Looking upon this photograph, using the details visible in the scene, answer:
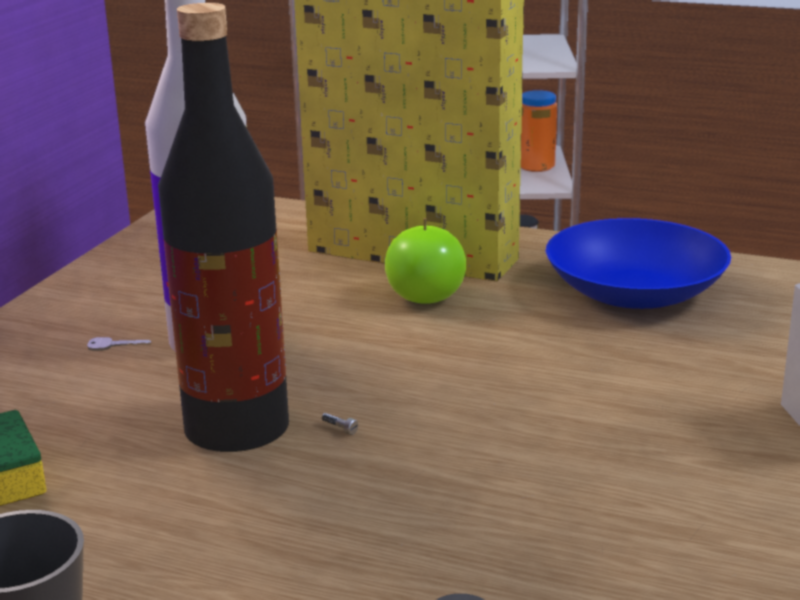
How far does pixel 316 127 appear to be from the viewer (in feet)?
3.83

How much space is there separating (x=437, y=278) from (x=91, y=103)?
49.6 centimetres

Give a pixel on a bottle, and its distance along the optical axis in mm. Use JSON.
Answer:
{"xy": [221, 255], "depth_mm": 837}

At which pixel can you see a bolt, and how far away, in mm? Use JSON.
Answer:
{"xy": [344, 424], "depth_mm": 912}

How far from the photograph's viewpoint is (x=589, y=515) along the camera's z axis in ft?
2.69

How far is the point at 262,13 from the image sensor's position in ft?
17.24

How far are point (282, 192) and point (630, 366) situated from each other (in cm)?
237.8

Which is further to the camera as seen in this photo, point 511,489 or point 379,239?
point 379,239

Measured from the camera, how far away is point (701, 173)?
11.060 ft

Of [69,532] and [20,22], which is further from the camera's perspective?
[20,22]

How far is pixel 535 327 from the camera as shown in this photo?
3.502ft

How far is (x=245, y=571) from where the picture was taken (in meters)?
0.77

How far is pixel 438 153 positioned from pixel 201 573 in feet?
1.59

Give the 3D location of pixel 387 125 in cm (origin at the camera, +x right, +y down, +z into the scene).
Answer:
(-1.1, -15.4, 113.7)

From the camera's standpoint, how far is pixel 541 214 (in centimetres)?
312.6

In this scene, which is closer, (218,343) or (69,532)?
(69,532)

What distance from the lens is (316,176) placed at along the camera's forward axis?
3.900ft

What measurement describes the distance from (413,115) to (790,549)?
51.4 cm

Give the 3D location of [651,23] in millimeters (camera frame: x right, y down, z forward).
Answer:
(966, -1062, 4945)
